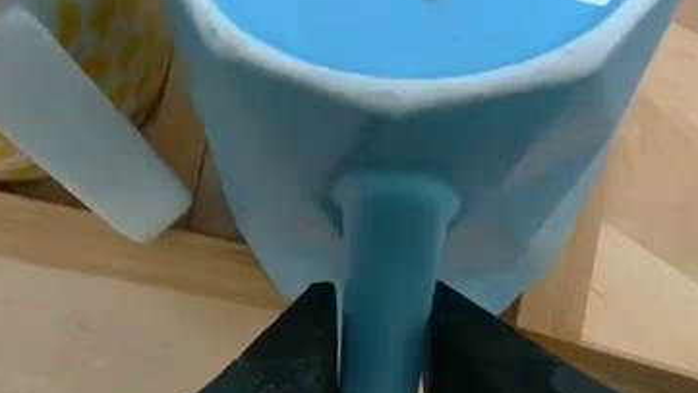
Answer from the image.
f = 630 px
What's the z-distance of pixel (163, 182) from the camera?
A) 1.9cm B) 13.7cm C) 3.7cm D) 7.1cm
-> B) 13.7cm
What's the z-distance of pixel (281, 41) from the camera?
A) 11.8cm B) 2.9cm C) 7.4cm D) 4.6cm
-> C) 7.4cm
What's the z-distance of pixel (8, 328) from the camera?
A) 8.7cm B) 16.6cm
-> B) 16.6cm
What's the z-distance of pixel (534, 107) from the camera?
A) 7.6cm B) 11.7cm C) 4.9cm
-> A) 7.6cm
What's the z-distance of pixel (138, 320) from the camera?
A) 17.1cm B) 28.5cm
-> A) 17.1cm
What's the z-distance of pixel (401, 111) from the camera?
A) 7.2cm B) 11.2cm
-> A) 7.2cm
